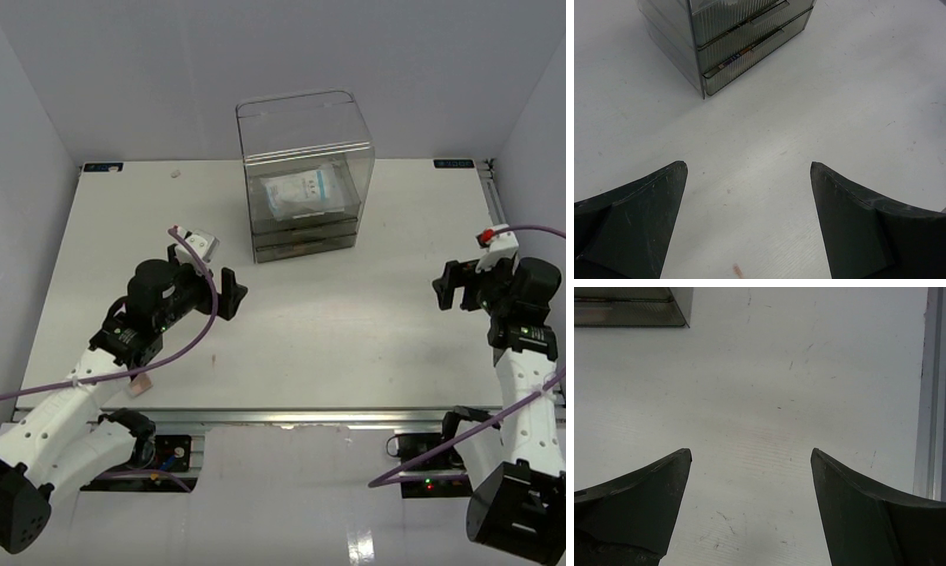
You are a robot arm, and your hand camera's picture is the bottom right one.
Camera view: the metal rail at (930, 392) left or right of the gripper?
right

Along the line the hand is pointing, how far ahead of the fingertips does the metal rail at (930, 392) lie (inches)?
6.6

